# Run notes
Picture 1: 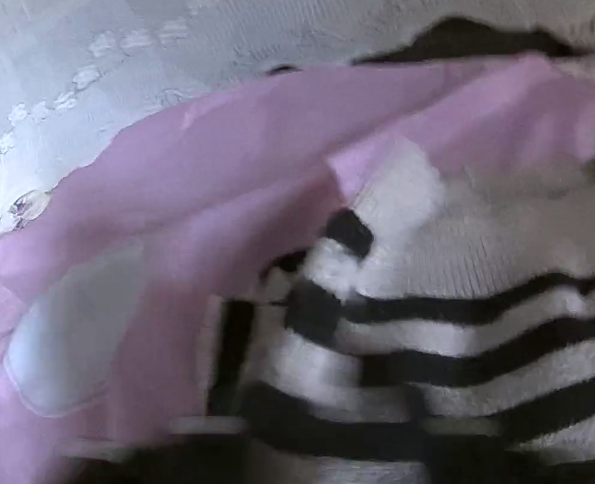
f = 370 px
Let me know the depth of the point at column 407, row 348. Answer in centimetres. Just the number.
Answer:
12.9
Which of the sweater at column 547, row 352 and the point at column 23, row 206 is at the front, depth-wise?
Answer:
sweater at column 547, row 352
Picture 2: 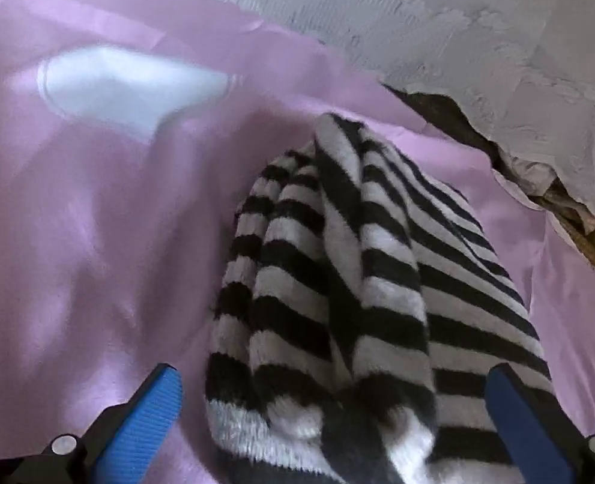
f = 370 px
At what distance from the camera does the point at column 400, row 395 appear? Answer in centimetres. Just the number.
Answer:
9.4
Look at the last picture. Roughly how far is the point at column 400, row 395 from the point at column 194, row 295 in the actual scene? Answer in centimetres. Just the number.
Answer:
9.8
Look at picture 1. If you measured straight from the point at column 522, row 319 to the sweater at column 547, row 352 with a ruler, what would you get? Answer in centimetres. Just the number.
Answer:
1.8
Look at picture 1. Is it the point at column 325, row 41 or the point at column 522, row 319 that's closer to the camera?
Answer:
point at column 522, row 319
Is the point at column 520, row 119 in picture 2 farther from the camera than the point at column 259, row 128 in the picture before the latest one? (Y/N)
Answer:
Y
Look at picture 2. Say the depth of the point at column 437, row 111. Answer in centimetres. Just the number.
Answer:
54.5
